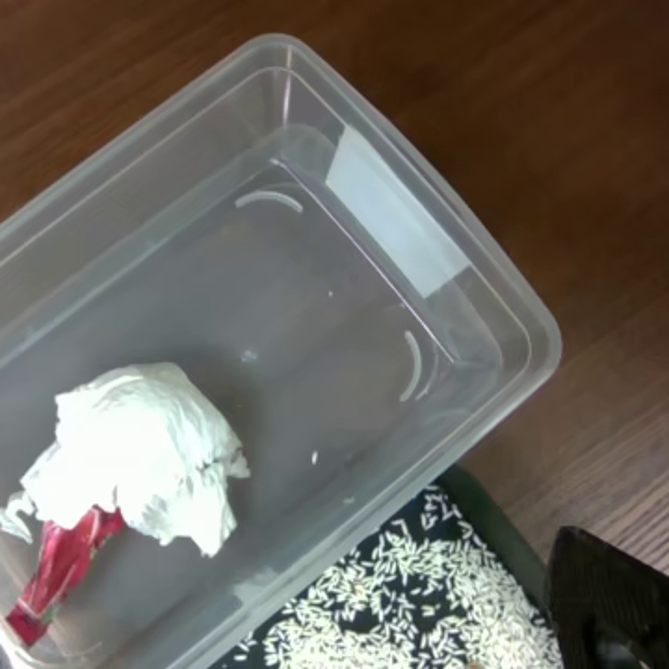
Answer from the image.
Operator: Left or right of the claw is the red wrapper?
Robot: Left for the red wrapper.
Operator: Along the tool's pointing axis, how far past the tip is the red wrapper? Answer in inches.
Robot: Still 6.2 inches.
